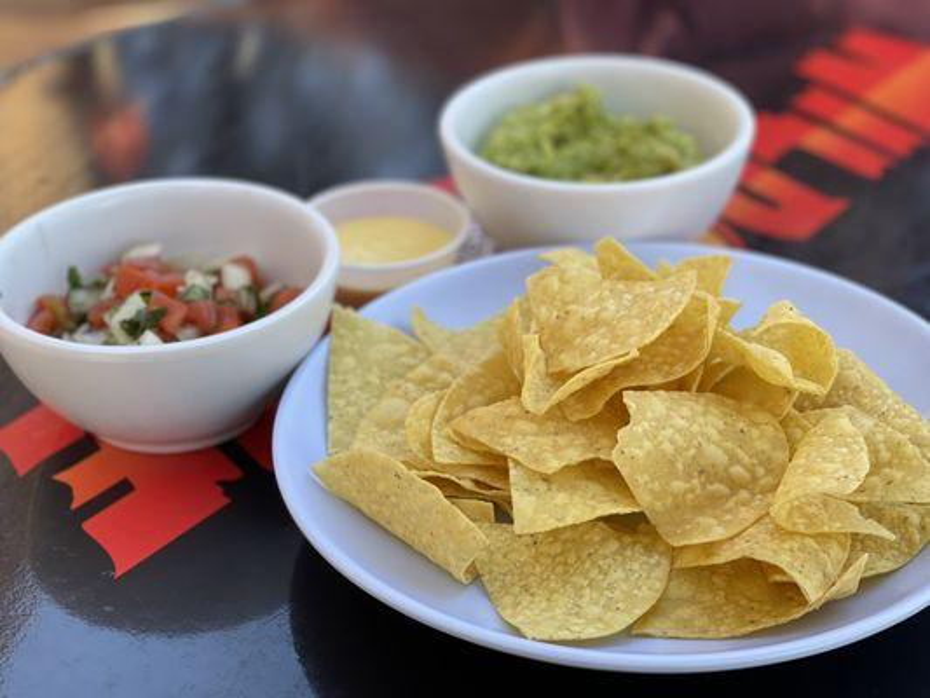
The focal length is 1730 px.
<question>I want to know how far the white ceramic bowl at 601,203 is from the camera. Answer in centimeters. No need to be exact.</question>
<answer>61cm.</answer>
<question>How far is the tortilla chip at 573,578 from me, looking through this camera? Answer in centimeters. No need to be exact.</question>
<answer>49cm.</answer>
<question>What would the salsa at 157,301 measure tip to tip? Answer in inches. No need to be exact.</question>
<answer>3in.</answer>
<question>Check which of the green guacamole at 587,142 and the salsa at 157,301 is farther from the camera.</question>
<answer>The green guacamole.</answer>
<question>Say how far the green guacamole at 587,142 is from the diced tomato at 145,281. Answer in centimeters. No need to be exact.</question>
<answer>18cm.</answer>
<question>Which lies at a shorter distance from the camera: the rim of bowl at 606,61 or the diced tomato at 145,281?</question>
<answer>The diced tomato.</answer>
